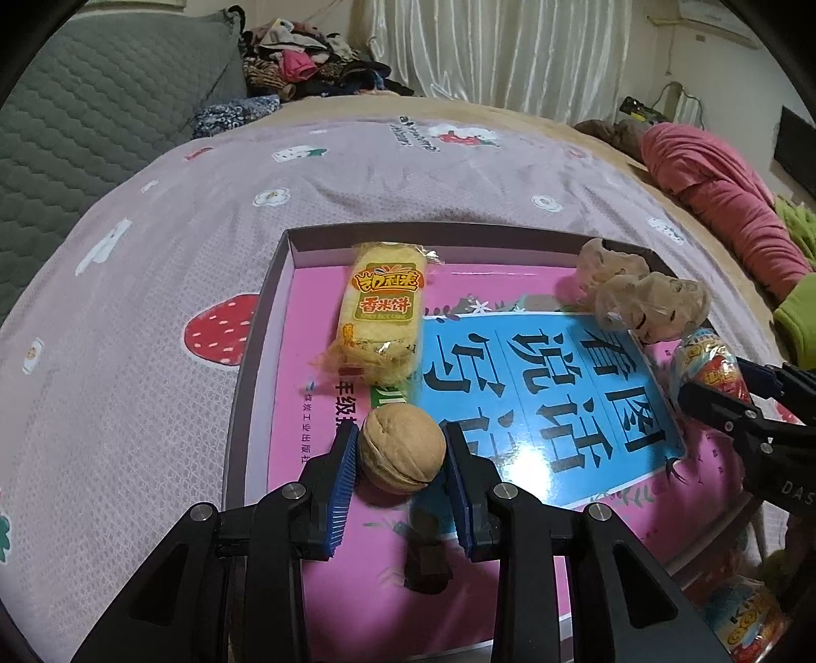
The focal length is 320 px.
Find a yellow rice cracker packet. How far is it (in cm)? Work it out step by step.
Pixel: (383, 316)
Opposite edges: (339, 310), (422, 317)
Span in the image = sqrt((422 - 339)^2 + (317 - 310)^2) = 83 px
Real span ≈ 3.9 cm
Distance from the camera = focal length * real span / span in the image = 320 * 3.9 / 83 = 15.0 cm
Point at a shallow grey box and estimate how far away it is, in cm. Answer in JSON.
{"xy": [255, 367], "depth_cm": 12.6}
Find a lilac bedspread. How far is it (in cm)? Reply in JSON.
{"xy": [153, 332], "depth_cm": 15.4}
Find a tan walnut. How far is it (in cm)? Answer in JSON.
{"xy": [401, 452], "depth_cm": 10.0}
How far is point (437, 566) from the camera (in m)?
0.099
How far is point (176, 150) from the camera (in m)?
0.425
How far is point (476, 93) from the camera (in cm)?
165.5
